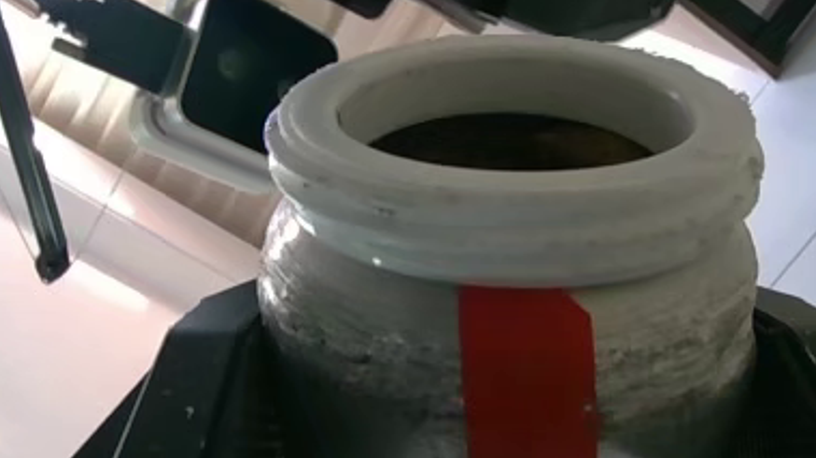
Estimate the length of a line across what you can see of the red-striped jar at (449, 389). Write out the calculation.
True span ≈ 4.1 cm
Opposite edges: (280, 389), (739, 389)
Span in the image = 739 − 280 = 459 px
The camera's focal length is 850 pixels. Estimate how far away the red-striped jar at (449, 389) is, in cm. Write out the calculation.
Depth = focal length × true span ÷ span in the image = 850 × 4.1 ÷ 459 = 7.6 cm
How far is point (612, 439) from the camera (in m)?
0.068
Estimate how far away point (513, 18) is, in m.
0.207
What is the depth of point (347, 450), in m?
0.075
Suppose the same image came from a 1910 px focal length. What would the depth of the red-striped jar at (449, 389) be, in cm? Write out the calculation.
Depth = focal length × true span ÷ span in the image = 1910 × 4.1 ÷ 459 = 17.1 cm
